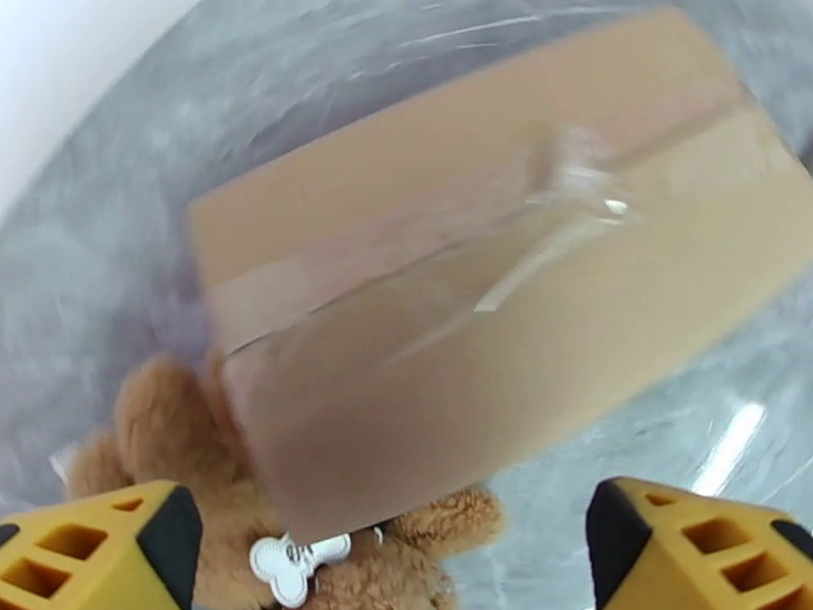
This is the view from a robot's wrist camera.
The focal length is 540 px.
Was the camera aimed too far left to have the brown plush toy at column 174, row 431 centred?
no
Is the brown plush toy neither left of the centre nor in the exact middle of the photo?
no
